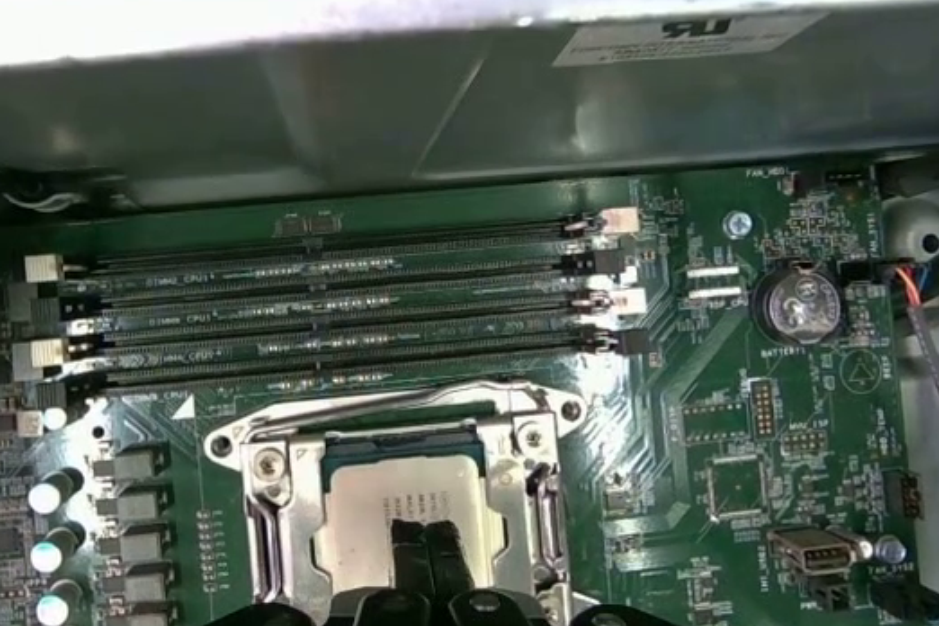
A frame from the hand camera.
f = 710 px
> Jaw opening for the coin battery seen at (797, 301), in millimeters? Digits only.
24
> depth of the cpu cover seen at (402, 432)
(Unit: millimeters) Digits only.
182
